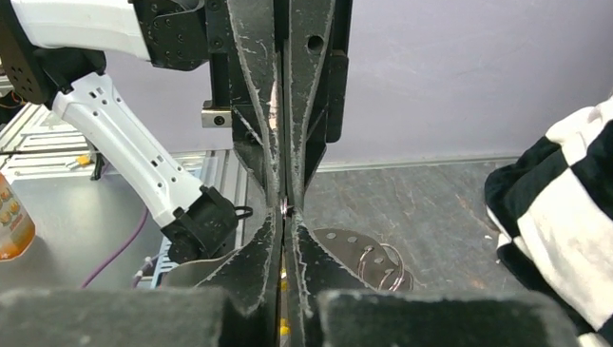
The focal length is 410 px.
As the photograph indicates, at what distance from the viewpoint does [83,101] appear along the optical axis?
0.443 metres

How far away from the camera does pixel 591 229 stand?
1.606 feet

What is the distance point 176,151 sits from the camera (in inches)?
33.20

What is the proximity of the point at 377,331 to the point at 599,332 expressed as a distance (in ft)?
1.940

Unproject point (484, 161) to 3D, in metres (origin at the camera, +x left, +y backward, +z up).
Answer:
(-0.334, -0.787, 0.024)

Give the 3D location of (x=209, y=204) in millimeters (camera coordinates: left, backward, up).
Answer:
(122, -510, -39)

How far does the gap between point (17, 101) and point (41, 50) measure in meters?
0.866

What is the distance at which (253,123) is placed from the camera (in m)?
0.200

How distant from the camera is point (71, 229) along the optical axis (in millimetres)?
672

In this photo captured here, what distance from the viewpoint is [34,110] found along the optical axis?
0.984 meters

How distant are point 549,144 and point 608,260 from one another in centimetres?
23.0

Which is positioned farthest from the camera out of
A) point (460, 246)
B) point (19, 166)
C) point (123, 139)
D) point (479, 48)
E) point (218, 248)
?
point (19, 166)

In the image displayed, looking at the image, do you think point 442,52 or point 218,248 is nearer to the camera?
point 218,248

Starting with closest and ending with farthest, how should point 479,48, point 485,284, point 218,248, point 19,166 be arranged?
point 218,248 < point 485,284 < point 479,48 < point 19,166

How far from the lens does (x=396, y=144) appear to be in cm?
85.4

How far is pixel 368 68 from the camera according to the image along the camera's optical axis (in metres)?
0.745

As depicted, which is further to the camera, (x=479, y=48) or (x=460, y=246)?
(x=479, y=48)

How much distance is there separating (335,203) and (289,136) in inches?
21.64

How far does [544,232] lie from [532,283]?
2.87 inches

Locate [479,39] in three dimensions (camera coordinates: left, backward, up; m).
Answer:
(-0.299, -0.720, 0.233)

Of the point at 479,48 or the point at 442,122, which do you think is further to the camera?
the point at 442,122

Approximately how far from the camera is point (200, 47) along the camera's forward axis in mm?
293

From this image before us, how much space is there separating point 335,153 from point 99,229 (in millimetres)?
468
